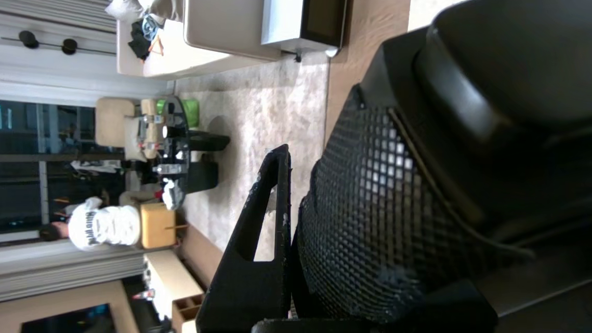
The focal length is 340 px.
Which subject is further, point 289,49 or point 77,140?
point 77,140

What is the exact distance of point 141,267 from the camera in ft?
13.799

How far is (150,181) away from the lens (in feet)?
14.333

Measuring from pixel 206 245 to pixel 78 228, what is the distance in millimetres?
1333

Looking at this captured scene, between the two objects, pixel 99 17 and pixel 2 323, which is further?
pixel 99 17

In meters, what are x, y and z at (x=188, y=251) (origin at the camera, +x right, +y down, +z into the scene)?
(-1.233, 0.973, 3.820)

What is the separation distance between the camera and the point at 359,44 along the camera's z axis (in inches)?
64.76

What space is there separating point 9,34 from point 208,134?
98.94 inches

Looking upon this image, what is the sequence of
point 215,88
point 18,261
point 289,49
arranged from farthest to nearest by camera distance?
point 18,261, point 215,88, point 289,49

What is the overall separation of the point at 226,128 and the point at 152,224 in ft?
4.769

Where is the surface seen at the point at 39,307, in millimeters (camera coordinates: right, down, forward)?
(-2702, 1486, 3461)

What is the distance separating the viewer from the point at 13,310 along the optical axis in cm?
337.7

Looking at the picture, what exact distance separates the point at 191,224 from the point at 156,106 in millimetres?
1352

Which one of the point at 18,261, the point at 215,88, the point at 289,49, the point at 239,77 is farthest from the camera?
the point at 18,261

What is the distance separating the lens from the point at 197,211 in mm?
3572

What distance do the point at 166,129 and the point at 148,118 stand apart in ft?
2.397

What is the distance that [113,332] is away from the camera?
3217 mm

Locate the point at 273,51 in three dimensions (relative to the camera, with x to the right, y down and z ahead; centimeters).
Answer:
(-13.0, -64.0, 187.8)

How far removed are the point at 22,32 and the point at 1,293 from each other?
2.783 meters

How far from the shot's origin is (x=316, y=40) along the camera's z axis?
1.617 metres

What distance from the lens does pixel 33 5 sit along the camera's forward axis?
11.281 ft

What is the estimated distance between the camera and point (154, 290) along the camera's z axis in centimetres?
365.6

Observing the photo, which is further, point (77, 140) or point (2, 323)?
point (77, 140)
